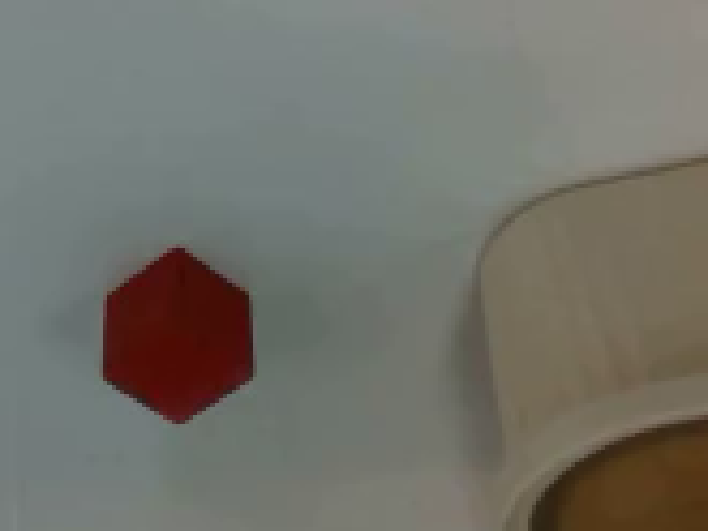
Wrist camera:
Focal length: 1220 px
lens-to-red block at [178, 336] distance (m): 0.52
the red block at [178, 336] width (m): 0.08
